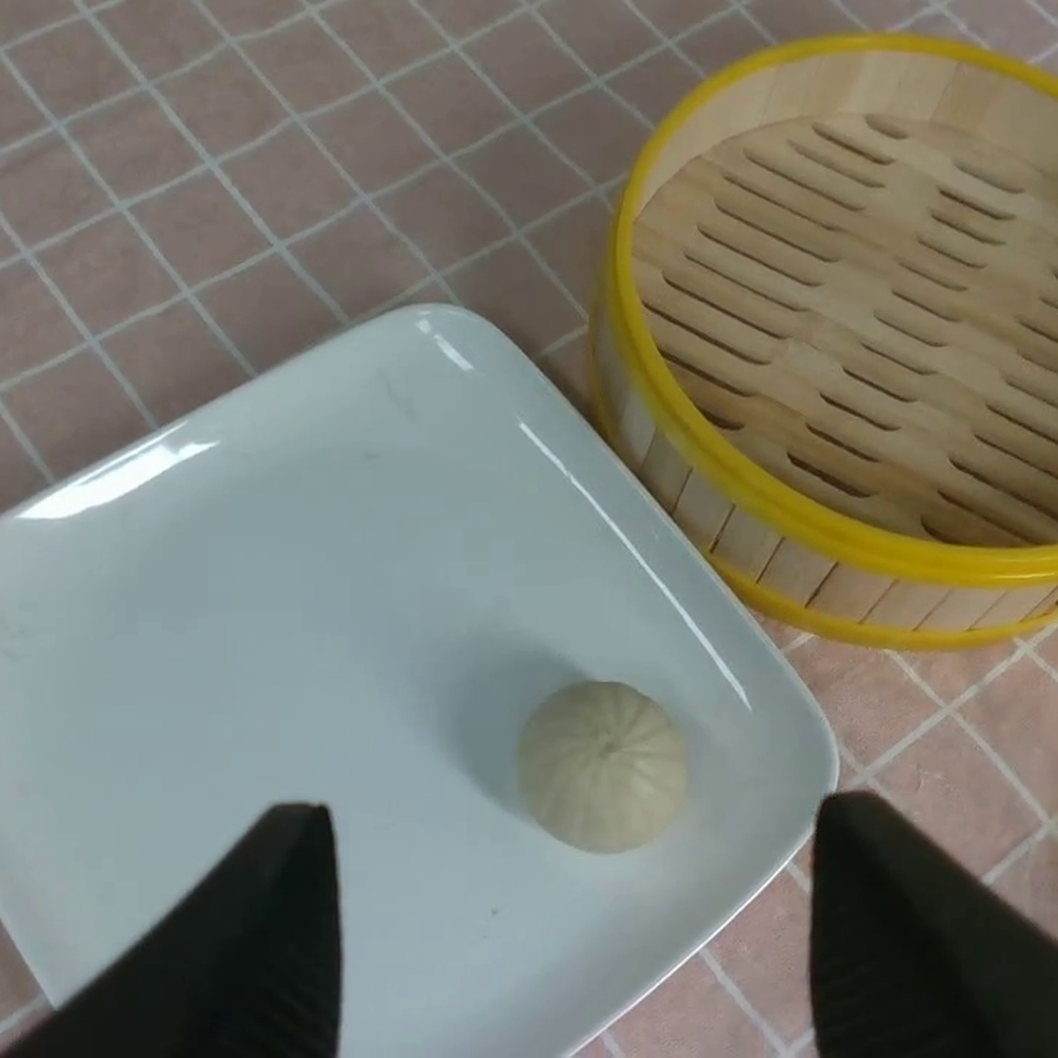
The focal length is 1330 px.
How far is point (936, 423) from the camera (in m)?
0.479
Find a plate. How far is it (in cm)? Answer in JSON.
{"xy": [272, 619], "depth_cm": 45.1}
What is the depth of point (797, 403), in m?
0.478
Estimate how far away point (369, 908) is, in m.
0.410
